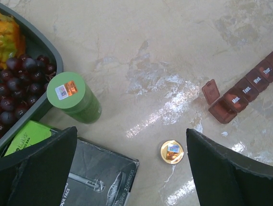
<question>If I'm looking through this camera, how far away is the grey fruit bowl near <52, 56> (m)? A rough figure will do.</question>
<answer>0.32 m.</answer>
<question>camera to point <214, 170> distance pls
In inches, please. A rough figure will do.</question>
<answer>4 in.</answer>
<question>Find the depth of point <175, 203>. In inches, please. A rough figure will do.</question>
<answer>11 in.</answer>
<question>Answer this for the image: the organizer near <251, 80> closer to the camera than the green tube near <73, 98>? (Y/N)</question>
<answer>N.</answer>
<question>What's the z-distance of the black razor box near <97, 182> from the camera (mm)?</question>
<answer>255 mm.</answer>
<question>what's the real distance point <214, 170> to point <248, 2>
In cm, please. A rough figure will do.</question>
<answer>45 cm.</answer>
